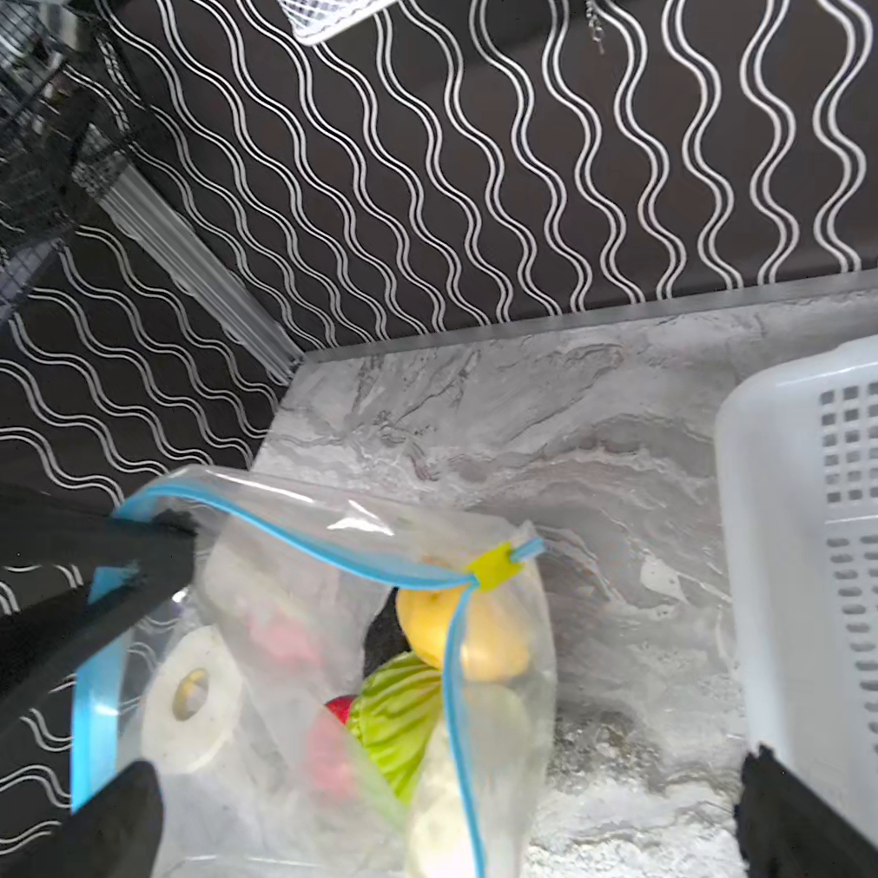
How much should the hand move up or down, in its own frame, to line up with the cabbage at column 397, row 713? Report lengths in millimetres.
down 171 mm

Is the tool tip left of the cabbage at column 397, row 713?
no

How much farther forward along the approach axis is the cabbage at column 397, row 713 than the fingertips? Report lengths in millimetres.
about 164 mm

